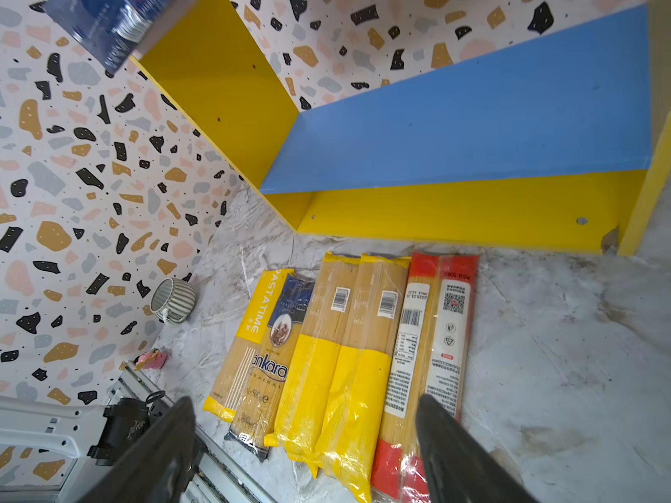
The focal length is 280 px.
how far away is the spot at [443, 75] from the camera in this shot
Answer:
about 42.4 cm
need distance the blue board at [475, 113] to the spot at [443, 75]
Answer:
about 10.6 cm
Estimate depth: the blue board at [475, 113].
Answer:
about 35.9 cm
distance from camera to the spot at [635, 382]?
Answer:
about 29.7 cm
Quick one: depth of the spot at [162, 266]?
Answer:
about 76.7 cm
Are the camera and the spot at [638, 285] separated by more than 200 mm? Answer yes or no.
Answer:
yes
